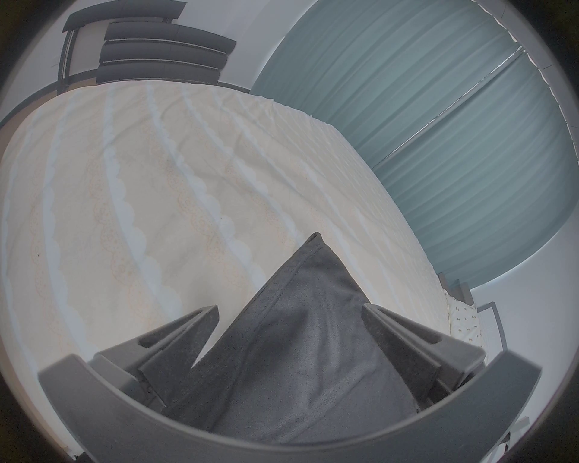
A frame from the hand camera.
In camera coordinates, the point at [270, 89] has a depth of 145.4cm.
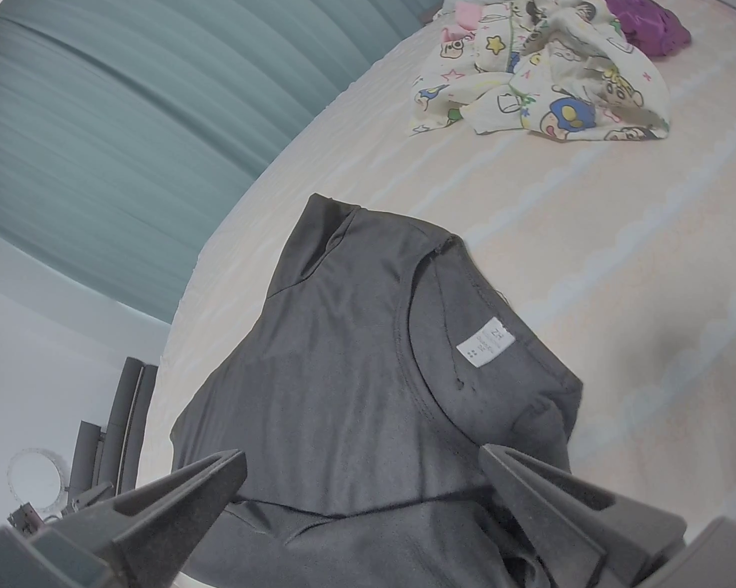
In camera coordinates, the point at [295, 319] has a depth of 29.1cm.
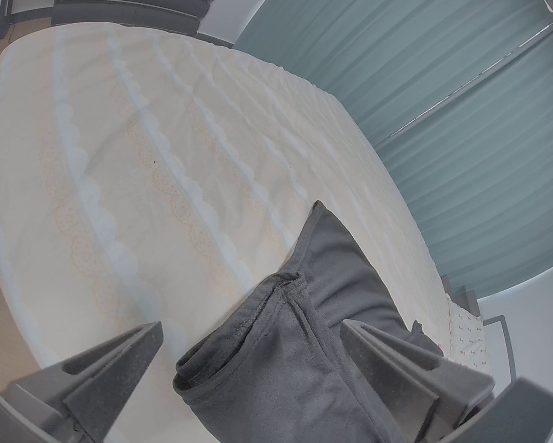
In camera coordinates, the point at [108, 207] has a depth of 10.4cm.
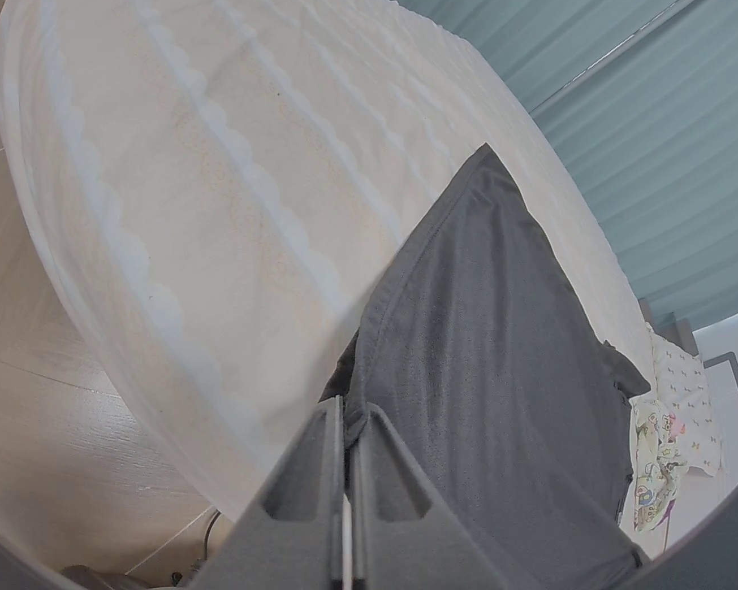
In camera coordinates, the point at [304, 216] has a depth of 15.8cm.
